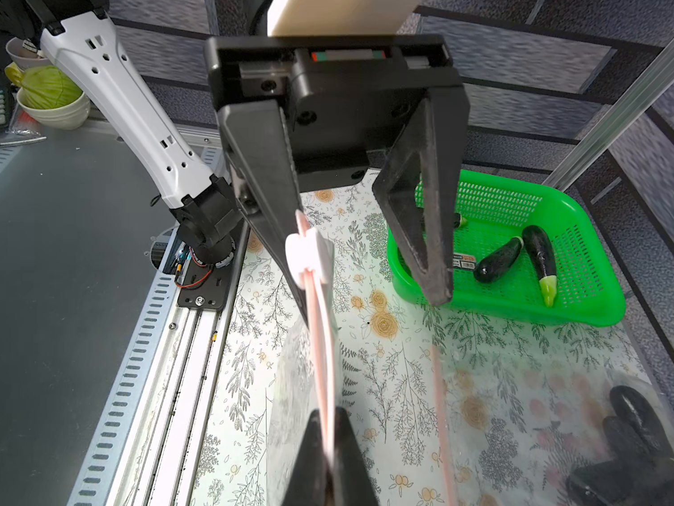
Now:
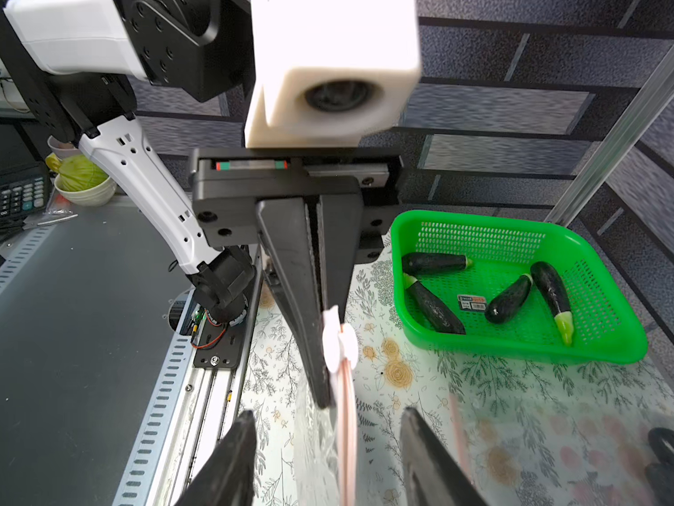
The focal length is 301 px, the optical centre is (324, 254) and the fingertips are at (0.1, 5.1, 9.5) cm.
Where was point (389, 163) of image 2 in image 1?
[430, 55]
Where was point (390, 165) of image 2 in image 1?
[431, 58]
